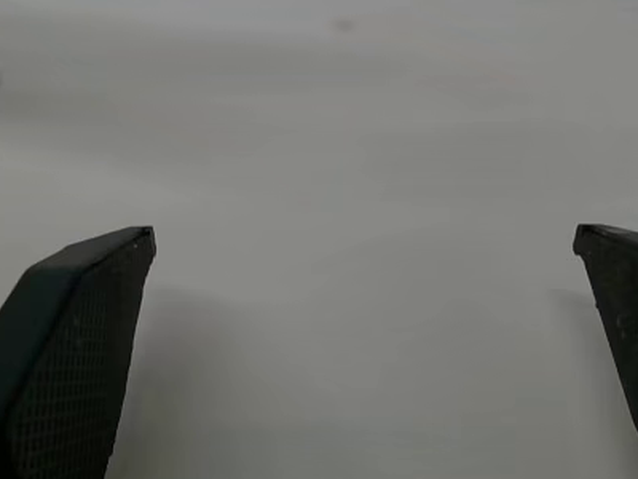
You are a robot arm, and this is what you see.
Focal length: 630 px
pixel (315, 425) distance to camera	10.2 cm
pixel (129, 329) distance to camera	8.8 cm
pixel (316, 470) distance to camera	9.7 cm
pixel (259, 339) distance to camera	11.2 cm
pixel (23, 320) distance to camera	6.6 cm
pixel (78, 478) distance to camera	7.1 cm
